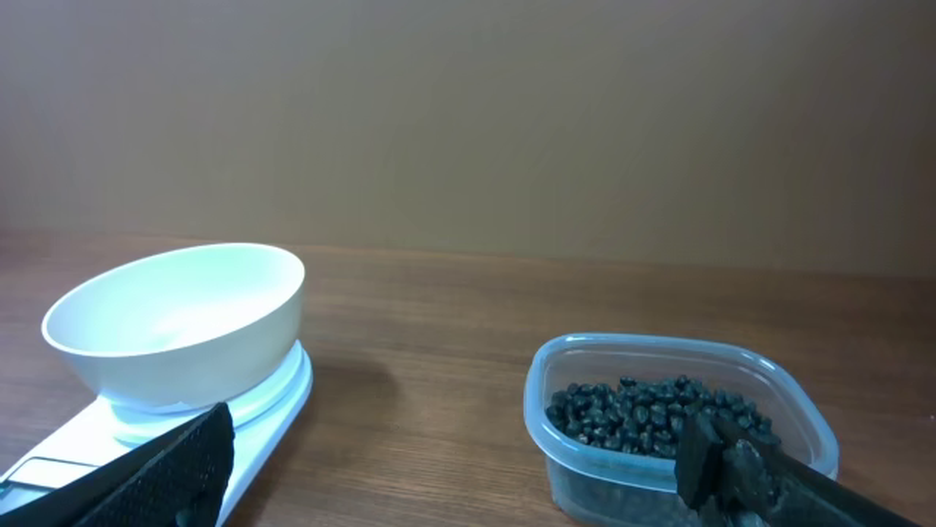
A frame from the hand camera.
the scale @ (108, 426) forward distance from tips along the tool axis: 17.5 centimetres
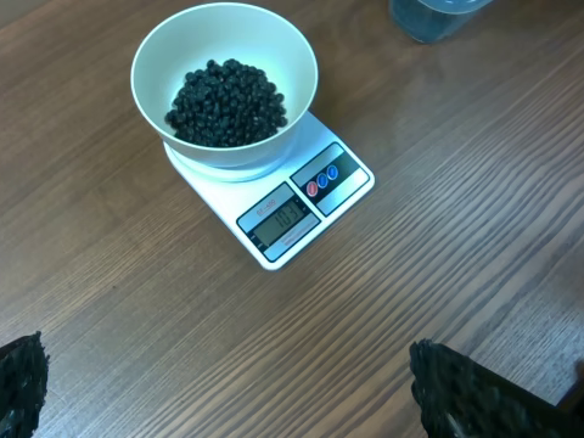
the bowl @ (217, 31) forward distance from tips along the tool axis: 37.2 centimetres
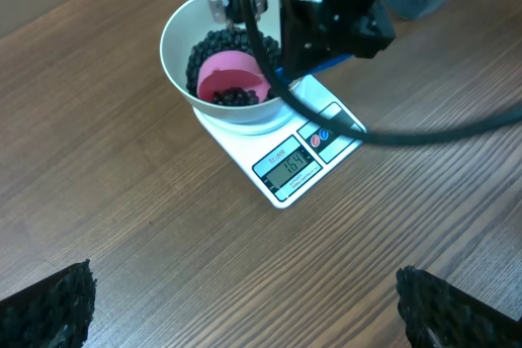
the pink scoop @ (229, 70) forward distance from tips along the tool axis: 26.5 centimetres
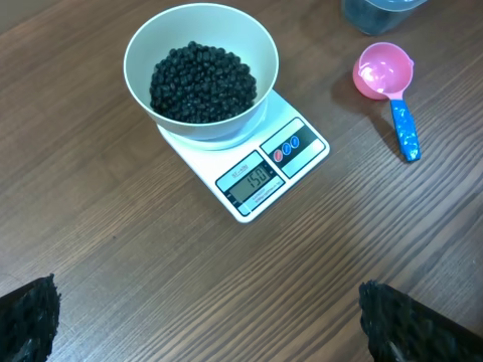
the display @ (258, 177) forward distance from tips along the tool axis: 28.4 centimetres
